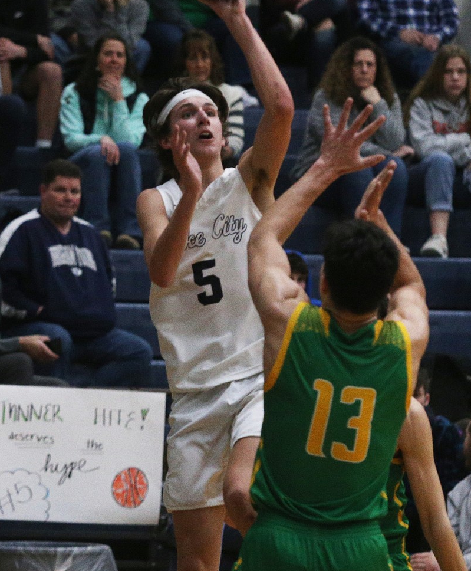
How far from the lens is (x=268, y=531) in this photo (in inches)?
245

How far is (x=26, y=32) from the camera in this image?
18.3m

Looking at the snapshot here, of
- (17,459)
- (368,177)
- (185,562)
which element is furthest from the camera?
(368,177)

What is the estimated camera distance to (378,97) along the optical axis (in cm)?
1677

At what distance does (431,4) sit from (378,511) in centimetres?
1389

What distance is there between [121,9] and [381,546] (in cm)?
1248

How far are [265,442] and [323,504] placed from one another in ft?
0.81

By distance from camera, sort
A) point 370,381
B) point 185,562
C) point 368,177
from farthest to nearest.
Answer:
1. point 368,177
2. point 185,562
3. point 370,381

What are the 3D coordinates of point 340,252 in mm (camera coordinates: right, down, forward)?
(250, -79, 6154)

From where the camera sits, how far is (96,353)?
46.7 feet

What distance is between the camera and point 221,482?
25.4ft

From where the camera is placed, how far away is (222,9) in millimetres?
8060

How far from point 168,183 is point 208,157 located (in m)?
0.39

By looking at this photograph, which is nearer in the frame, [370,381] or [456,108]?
[370,381]

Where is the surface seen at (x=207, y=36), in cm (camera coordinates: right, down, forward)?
(-18, -162, 1682)

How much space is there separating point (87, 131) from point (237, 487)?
398 inches

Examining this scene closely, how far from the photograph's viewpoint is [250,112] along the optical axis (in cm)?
1868

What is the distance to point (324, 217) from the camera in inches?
678

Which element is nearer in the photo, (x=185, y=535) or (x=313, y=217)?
(x=185, y=535)

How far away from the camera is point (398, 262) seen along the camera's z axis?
245 inches

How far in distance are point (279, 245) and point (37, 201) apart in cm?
1043

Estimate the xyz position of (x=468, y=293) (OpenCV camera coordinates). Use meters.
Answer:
(1.50, 0.05, 16.62)

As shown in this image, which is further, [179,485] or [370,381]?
[179,485]
